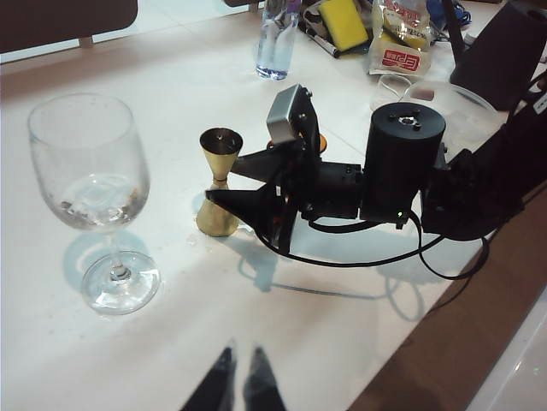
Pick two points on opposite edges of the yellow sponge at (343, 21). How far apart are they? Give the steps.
Actual span ~ 7.6 cm
Opposite edges: (327, 29), (359, 15)
Span in the image = sqrt((359 - 327)**2 + (29 - 15)**2) = 35 px
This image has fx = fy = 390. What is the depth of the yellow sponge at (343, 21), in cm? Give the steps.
Depth = focal length * actual span / span in the image = 390 * 7.6 / 35 = 84.7 cm
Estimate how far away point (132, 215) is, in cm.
29.9
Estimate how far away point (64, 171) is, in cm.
25.6
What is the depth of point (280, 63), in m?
0.696
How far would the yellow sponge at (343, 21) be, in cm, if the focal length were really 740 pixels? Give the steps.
Depth = focal length * actual span / span in the image = 740 * 7.6 / 35 = 160.7 cm
